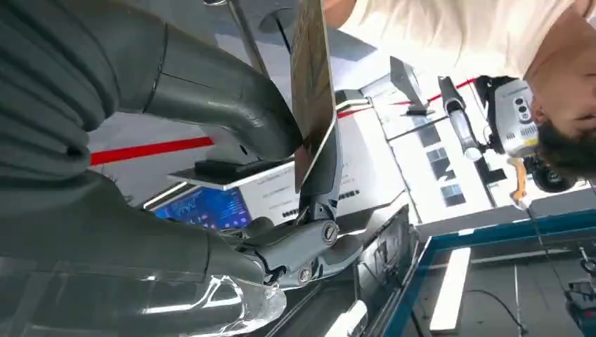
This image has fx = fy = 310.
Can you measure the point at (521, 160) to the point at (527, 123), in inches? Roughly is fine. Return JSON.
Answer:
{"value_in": 8}
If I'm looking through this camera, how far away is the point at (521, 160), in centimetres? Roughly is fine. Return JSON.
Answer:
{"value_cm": 156}
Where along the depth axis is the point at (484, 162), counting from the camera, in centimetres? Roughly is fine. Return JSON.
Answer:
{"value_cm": 550}
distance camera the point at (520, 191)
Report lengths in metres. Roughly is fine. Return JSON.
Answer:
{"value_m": 1.58}
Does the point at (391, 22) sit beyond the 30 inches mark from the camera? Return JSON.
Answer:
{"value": false}
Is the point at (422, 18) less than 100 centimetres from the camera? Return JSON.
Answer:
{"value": true}
